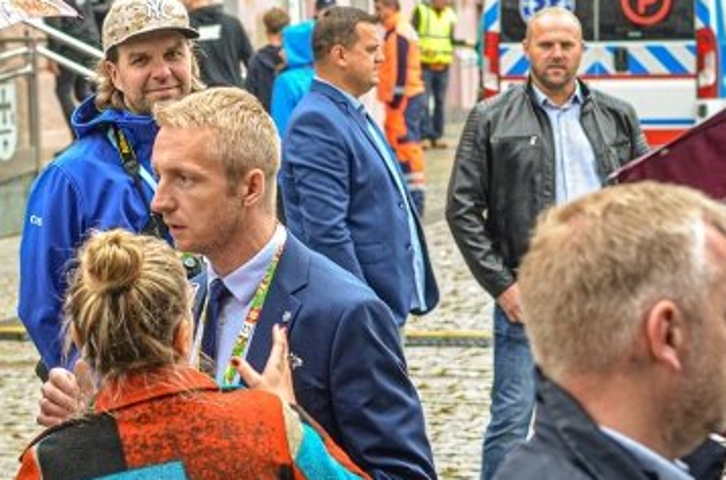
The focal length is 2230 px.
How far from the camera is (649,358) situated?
2.71m

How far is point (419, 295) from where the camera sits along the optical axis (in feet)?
24.3

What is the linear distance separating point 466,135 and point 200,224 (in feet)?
12.3

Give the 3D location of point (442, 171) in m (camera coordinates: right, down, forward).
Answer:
(0.80, -0.69, 22.74)

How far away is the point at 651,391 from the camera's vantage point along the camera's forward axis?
8.93 feet

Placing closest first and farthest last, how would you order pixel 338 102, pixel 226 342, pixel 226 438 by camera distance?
1. pixel 226 438
2. pixel 226 342
3. pixel 338 102

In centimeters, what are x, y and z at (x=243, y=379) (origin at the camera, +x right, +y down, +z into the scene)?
(-21, 25, 393)

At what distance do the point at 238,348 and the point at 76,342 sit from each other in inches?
24.9

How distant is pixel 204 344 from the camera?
4.34 metres

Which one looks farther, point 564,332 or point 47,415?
point 47,415

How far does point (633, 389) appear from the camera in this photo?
2.72m

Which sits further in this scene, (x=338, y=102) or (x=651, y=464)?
(x=338, y=102)

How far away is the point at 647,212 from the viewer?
2.79 meters

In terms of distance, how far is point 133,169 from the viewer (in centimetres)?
553

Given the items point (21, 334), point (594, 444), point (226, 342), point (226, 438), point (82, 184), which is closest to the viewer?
point (594, 444)

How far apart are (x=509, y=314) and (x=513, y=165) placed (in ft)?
1.96

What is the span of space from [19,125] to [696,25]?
5.31 metres

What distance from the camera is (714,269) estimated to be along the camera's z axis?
2.75 metres

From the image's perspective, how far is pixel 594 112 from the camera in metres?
7.96

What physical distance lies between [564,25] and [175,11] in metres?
2.51

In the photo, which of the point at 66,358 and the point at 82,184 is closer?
the point at 66,358

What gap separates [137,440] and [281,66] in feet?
47.4

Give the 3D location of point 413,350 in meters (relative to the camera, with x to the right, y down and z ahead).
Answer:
(0.27, 0.58, 11.78)
